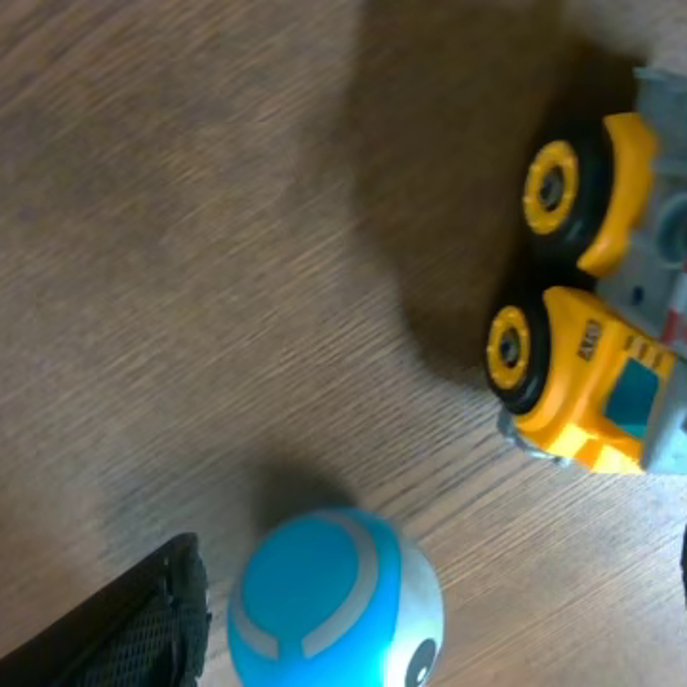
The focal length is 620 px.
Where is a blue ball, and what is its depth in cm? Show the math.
Pixel: (336, 613)
Endpoints: (231, 597), (439, 597)
Size in the image = 439 - 231 = 208 px
Actual size ~ 5.4 cm
Depth = focal length * actual size / size in the image = 620 * 5.4 / 208 = 16.1 cm
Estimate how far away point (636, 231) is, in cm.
13.3
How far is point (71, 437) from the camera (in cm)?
16.5
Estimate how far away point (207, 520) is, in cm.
18.6
